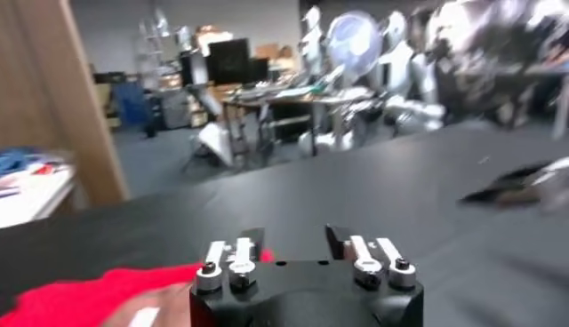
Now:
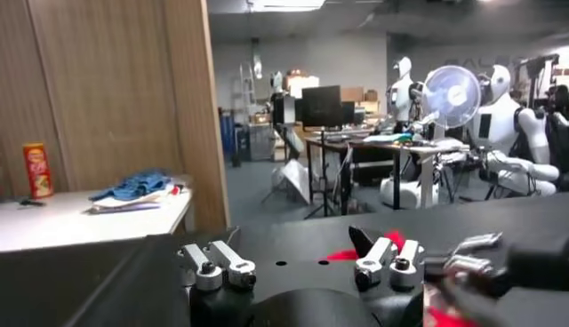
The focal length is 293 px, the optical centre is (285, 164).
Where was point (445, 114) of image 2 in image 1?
[351, 63]
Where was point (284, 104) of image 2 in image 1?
[193, 63]
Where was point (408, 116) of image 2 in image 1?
[320, 70]
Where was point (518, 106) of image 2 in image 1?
[412, 52]
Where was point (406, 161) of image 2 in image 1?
[322, 114]
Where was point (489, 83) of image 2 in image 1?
[386, 33]
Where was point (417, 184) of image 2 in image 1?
[332, 135]
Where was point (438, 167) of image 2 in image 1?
[348, 116]
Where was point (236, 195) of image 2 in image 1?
[152, 167]
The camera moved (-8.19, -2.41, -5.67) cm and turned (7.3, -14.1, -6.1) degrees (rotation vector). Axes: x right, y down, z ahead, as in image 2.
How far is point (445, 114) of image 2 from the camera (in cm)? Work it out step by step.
Same point in image 1: (351, 63)
Lens distortion: small
With the camera's turn undone = (351, 63) rotated by (-7.3, 14.1, 6.1) degrees = (438, 108)
Shift in x = 438 - 445 = -7 px, too small to triangulate
Estimated depth ≈ 167.3 cm
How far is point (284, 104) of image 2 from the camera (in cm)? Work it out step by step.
Same point in image 1: (193, 63)
Lens distortion: small
With the camera's turn undone = (193, 63) rotated by (-7.3, 14.1, 6.1) degrees = (278, 102)
Shift in x = 278 - 284 = -6 px, too small to triangulate
Estimated depth ≈ 310.1 cm
